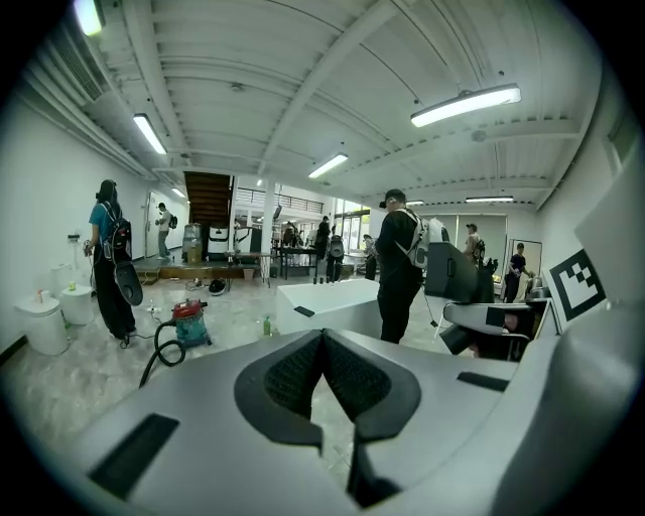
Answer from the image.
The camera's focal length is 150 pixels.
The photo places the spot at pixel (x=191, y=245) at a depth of 10.8 ft.
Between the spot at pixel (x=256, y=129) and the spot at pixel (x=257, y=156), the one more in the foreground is the spot at pixel (x=256, y=129).
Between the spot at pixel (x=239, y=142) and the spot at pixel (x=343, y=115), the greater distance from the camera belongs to the spot at pixel (x=239, y=142).
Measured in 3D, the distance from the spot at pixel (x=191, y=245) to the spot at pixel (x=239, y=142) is 9.3 ft.
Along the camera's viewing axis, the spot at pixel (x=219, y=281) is 8.6 ft out.
